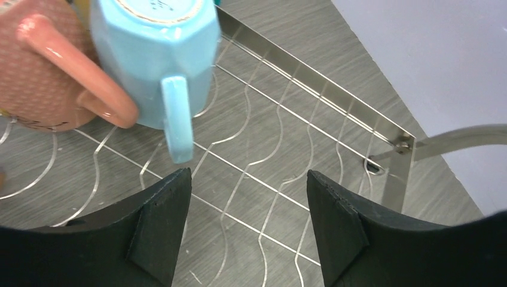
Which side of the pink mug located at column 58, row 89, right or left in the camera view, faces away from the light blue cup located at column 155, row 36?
left
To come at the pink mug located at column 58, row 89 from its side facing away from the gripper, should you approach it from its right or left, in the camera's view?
left
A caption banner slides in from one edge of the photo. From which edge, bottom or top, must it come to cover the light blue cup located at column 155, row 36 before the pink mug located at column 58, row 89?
top
